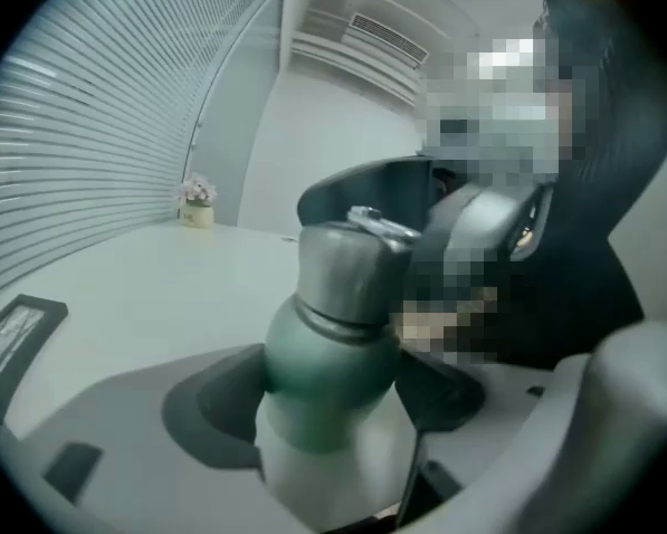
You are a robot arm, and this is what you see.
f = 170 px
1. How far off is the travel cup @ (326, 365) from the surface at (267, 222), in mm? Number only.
1834
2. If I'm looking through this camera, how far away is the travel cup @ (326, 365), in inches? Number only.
2.3
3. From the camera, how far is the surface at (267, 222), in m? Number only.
1.679
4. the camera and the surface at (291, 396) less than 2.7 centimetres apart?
no
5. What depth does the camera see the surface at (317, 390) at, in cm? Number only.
6.2
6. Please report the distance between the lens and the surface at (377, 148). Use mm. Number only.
1874
